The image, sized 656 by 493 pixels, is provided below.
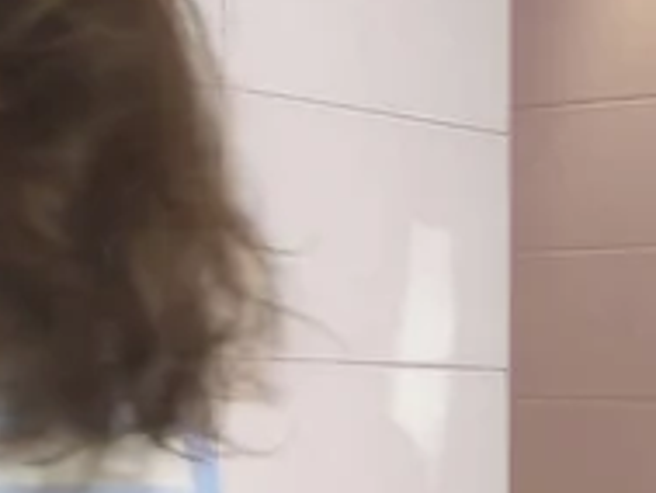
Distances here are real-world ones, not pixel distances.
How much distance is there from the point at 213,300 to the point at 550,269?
0.70 m

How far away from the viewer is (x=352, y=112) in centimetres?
183

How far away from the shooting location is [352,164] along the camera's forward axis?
182 centimetres

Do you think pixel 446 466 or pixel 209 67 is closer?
pixel 209 67

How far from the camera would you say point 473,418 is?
1.68 meters

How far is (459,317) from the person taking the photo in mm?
1706

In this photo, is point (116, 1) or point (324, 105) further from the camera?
point (324, 105)

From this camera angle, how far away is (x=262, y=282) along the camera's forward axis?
3.70 ft

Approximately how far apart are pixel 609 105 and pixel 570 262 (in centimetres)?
11

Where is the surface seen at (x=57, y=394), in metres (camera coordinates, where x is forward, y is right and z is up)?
(0.90, -0.10, -0.06)

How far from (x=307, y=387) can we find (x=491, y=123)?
28 cm

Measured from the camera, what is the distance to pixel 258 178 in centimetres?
180

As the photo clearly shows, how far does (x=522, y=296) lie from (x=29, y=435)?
0.78m

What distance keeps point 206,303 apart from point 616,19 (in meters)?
0.72

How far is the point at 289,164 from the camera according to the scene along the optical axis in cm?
182

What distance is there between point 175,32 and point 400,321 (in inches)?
33.7

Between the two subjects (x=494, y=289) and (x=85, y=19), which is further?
(x=494, y=289)

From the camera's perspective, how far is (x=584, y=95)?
161cm

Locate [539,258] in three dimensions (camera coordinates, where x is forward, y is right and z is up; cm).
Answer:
(163, 15, -1)

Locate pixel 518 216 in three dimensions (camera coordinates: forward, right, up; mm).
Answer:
(1648, 136, 21)

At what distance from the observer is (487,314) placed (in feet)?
5.49
